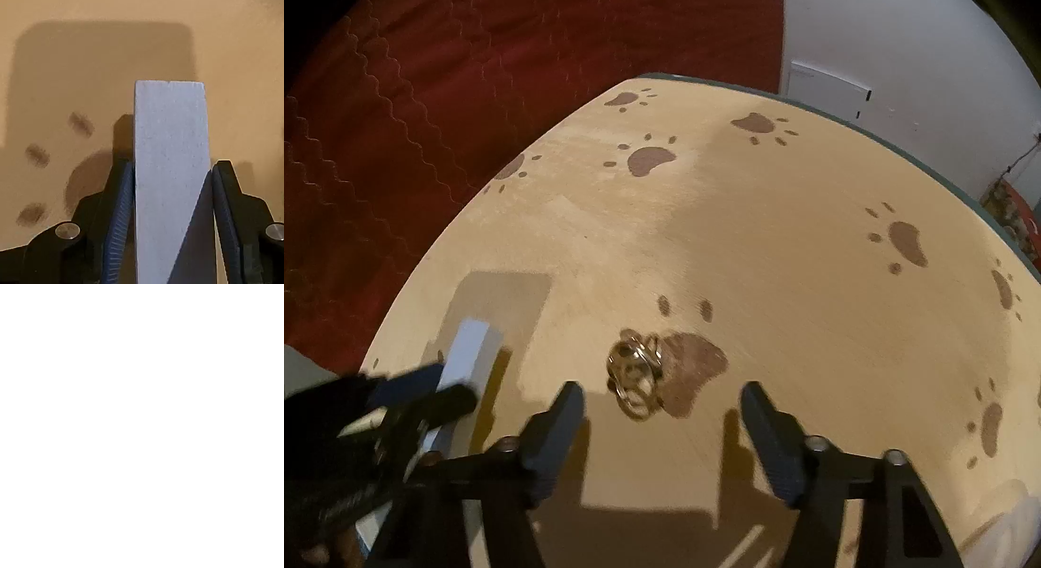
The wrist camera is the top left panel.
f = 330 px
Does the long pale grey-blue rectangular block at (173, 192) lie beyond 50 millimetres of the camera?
Yes.

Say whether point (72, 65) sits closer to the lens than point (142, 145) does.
No.

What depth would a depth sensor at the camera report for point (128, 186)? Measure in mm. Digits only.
114

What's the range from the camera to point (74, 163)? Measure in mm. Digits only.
146

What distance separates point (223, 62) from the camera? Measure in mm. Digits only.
173

